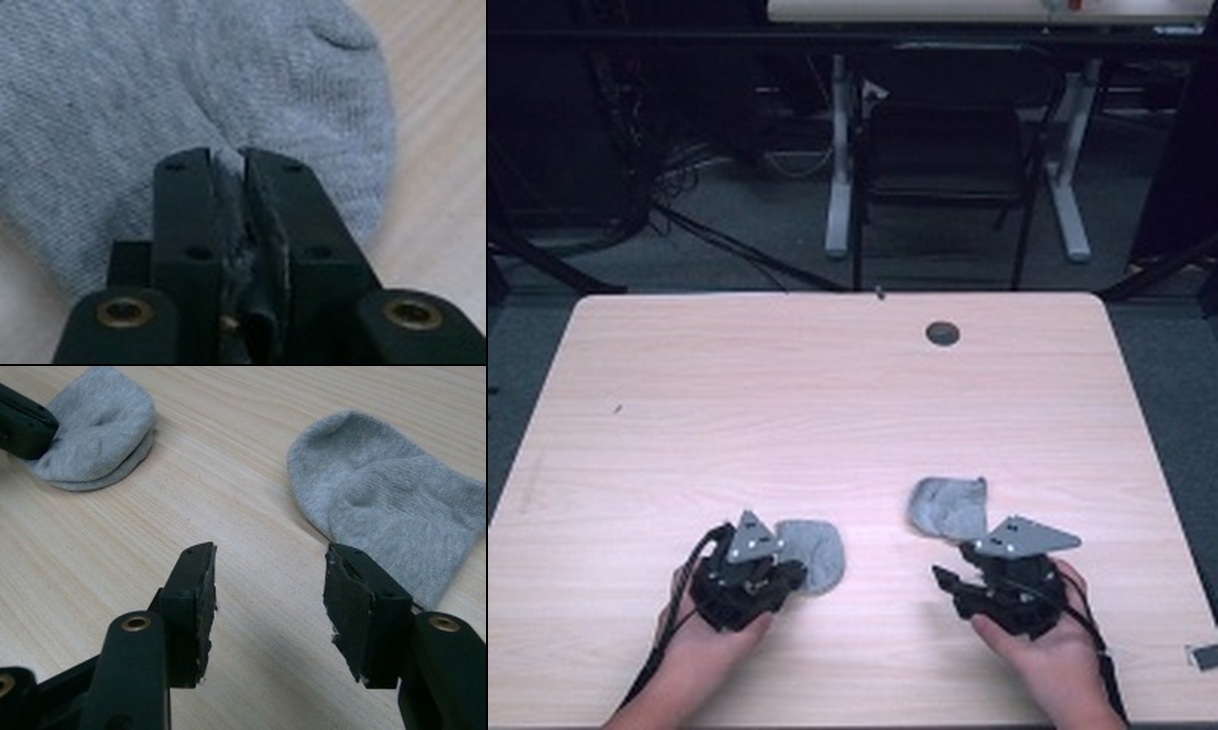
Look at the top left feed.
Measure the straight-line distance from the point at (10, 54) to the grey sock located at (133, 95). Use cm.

Approx. 1.8 centimeters.

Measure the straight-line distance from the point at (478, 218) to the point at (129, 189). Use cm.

Approx. 6.9 centimeters.

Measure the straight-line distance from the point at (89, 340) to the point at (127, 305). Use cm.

Approx. 0.6 centimeters.

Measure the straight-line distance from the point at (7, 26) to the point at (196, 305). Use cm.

Approx. 4.8 centimeters.

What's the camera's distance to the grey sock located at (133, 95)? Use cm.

Approx. 9.6 centimeters.

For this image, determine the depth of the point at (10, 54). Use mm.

Approx. 90 millimeters.

